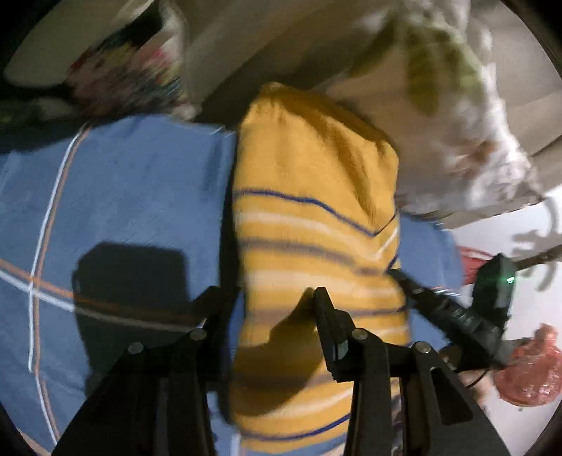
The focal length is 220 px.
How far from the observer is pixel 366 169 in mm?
166

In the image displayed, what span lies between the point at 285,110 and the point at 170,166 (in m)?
0.104

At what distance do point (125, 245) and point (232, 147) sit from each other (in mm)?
117

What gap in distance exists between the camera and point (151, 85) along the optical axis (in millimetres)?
140

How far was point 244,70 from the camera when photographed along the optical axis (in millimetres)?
165

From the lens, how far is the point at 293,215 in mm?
131

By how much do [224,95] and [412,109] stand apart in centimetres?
19.2

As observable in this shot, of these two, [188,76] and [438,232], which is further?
[438,232]

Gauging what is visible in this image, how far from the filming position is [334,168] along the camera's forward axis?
0.546ft

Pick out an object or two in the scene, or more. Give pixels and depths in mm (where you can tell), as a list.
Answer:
- wide blue bedspread [134,196]: 128 mm
- big floral pillow [467,133]
- yellow striped sweater [316,225]: 136 mm

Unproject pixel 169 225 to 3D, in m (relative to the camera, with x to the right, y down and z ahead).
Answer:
(-0.079, -0.007, 0.137)

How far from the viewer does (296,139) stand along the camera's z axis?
0.154m

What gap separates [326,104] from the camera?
0.525 ft

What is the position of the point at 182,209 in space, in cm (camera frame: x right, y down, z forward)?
(-7.2, -1.9, 14.4)

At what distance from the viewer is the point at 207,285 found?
5.52 inches

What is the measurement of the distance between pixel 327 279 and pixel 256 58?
199mm

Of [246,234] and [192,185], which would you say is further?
[192,185]

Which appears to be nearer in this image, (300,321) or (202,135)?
(300,321)
